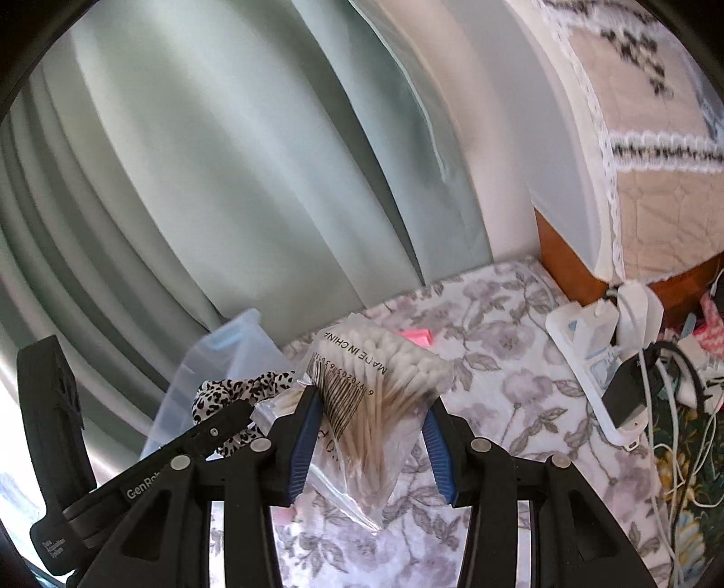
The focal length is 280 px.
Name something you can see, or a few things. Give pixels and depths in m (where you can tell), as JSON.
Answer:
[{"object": "white charger", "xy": [588, 326], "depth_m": 0.218}, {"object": "quilted cover", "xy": [656, 181]}]

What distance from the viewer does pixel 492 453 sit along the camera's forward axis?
0.069 m

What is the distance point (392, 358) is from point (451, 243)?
1.165 feet

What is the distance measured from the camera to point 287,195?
0.326 metres

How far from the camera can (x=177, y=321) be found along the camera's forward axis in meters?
0.420

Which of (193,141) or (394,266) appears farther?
(394,266)

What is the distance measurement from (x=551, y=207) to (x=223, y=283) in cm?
47.4

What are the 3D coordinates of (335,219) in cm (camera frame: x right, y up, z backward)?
(-3.9, 12.8, -34.9)

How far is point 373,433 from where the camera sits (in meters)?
0.105

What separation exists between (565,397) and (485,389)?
10.3cm

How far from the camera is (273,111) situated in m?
0.240

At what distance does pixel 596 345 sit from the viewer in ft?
0.722

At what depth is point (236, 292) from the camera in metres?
0.405

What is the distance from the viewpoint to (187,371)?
393 millimetres

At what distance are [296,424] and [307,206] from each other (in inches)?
12.00

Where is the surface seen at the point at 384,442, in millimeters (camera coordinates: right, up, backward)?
(8, -52, -107)

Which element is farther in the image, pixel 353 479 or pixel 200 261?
pixel 200 261

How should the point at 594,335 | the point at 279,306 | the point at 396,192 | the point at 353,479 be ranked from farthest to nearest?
the point at 279,306 → the point at 396,192 → the point at 594,335 → the point at 353,479
